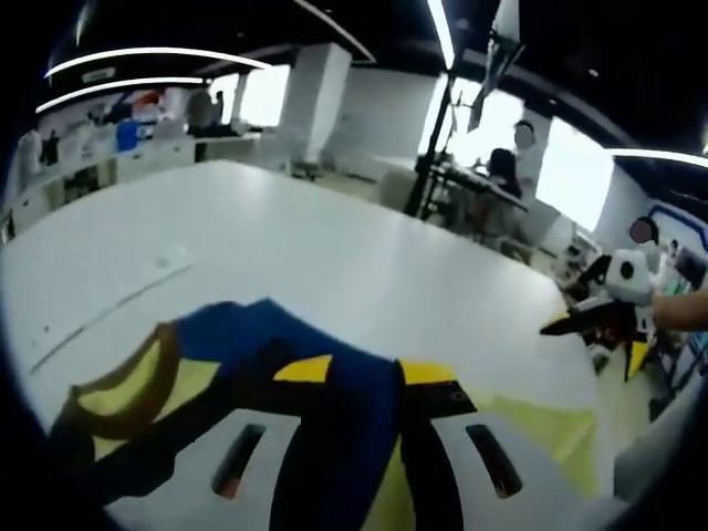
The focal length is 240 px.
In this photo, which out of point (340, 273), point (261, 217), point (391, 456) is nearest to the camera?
point (391, 456)

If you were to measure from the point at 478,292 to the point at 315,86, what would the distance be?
4.16 metres

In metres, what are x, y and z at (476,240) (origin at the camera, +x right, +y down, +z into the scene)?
(0.755, -0.127, 1.441)

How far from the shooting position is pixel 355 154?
163.88 inches

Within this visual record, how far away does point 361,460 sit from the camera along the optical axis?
0.10 metres

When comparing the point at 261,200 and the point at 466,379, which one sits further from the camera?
the point at 261,200

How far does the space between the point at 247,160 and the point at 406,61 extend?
138.87 inches

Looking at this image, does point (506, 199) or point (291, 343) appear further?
point (506, 199)

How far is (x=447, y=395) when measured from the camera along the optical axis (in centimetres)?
6.9

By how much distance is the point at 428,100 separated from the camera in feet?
11.16

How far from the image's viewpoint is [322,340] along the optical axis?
185 mm

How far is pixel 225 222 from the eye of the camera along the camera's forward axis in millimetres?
329

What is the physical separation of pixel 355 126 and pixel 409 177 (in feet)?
9.34

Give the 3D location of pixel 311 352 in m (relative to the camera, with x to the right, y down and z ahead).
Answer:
(-0.040, 0.072, 0.171)

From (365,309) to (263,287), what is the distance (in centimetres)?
10.9

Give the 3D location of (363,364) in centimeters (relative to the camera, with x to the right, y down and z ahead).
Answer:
(0.0, 8.0, 16.7)

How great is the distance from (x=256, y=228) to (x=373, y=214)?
26.8 cm

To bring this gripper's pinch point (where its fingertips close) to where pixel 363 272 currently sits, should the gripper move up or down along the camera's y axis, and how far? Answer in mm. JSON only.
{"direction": "up", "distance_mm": 34}

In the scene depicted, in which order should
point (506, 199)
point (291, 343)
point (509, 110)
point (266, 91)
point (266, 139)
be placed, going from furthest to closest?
point (266, 91), point (509, 110), point (266, 139), point (506, 199), point (291, 343)

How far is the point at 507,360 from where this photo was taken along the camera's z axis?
206mm

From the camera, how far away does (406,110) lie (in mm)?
3589

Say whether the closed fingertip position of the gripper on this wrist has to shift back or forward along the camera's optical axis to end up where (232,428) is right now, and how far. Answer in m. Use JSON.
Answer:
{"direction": "back", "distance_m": 0.070}

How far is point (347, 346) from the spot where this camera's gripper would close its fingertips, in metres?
0.06

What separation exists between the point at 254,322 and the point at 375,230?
0.30m

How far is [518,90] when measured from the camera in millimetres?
2706

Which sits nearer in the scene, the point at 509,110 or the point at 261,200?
the point at 261,200

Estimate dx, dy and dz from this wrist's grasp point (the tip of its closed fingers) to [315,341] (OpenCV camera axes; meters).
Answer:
(-0.036, 0.016, 0.057)
